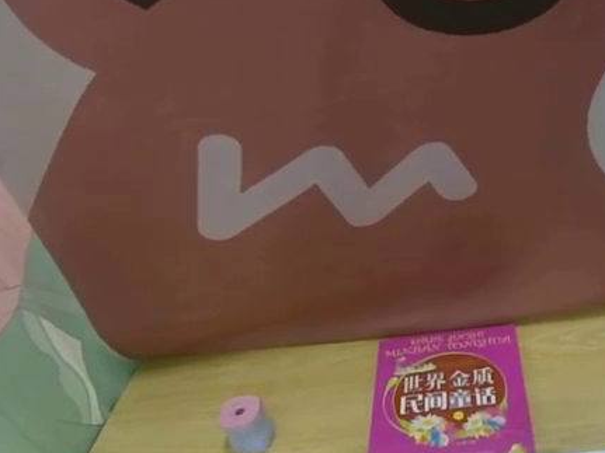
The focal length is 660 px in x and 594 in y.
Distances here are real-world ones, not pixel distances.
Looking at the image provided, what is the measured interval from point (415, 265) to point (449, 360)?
127 mm

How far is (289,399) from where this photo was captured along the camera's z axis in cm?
80.5

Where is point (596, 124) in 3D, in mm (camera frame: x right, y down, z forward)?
(294, -114, 624)

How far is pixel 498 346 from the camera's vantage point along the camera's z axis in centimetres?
75.0

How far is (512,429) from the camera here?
2.156ft

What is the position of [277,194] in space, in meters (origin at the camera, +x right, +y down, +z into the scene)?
(-0.024, -0.038, 0.715)

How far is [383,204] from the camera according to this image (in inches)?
28.00

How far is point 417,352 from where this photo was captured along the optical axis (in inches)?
30.86

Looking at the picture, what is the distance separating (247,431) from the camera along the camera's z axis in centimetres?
74.3

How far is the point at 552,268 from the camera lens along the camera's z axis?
2.475 feet

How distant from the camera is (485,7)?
1.860 ft

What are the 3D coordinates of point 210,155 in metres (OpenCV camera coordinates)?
(-0.086, -0.078, 0.696)

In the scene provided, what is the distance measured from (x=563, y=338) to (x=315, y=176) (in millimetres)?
361

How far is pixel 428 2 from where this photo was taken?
568 millimetres

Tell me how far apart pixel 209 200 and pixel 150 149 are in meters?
0.079
